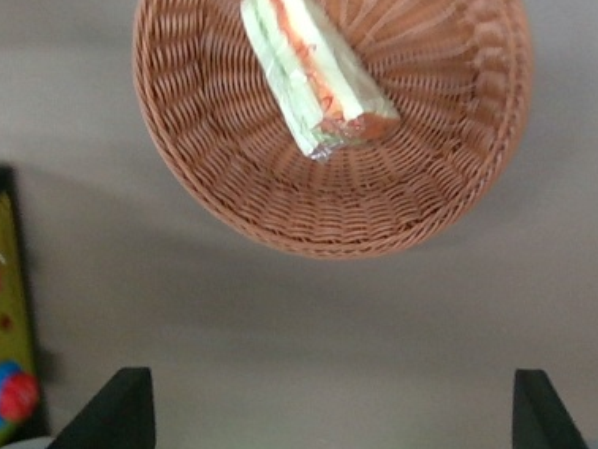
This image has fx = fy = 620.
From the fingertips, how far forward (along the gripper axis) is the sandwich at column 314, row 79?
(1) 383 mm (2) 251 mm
(2) 251 mm
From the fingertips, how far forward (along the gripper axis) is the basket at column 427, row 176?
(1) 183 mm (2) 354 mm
(2) 354 mm
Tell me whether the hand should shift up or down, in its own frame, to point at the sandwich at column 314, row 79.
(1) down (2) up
(2) up
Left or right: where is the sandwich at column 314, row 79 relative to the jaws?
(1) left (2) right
(1) left
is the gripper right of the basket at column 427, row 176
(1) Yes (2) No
(2) No
